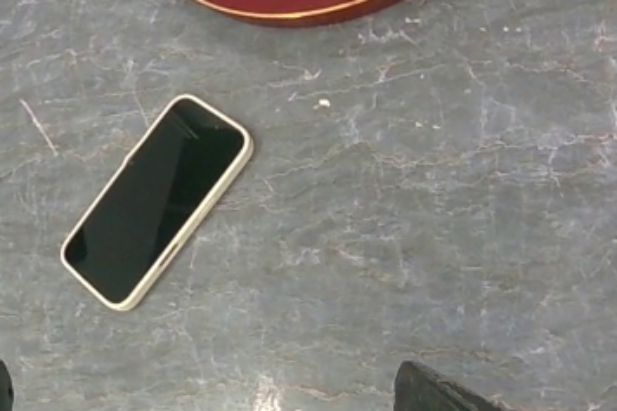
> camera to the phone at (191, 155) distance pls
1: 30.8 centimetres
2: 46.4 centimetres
2
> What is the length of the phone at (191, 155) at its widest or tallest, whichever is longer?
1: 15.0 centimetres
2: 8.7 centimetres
1
